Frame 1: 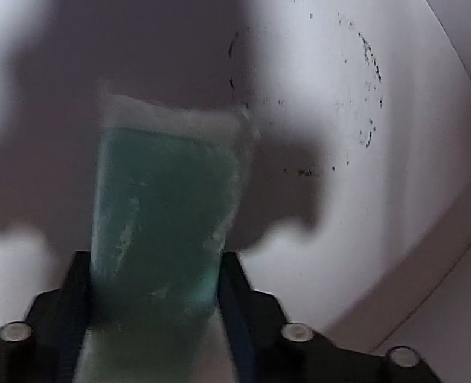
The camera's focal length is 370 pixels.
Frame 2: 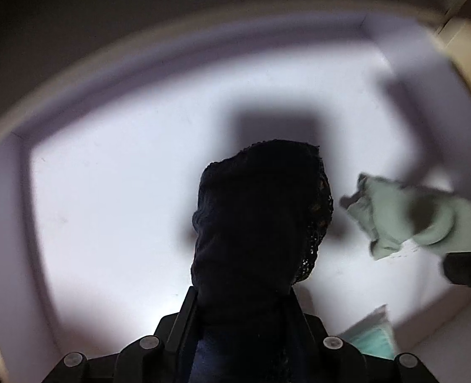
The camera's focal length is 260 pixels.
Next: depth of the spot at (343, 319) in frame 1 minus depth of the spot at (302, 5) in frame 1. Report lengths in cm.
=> 2.1 centimeters more distance.
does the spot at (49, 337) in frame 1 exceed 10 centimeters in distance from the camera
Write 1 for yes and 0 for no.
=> 0
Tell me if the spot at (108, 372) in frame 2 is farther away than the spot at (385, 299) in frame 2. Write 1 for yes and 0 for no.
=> 0
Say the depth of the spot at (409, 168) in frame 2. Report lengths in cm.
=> The spot at (409, 168) in frame 2 sits about 18.4 centimeters away.
